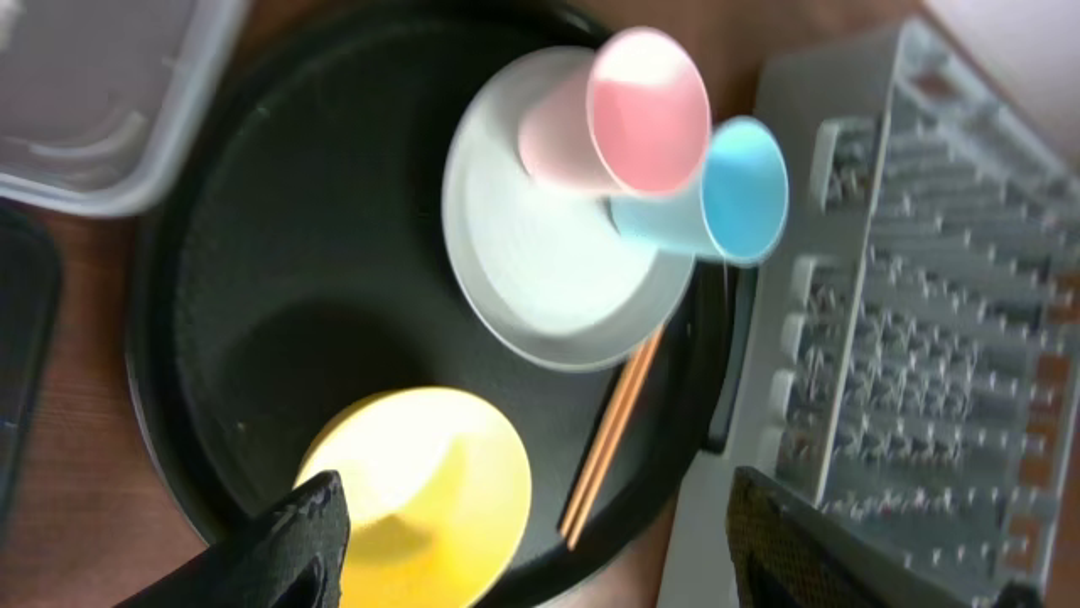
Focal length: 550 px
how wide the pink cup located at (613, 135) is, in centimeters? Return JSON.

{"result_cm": 9.6}

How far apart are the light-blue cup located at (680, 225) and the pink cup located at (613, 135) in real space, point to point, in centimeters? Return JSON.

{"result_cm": 7.0}

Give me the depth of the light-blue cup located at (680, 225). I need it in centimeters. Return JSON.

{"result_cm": 29.9}

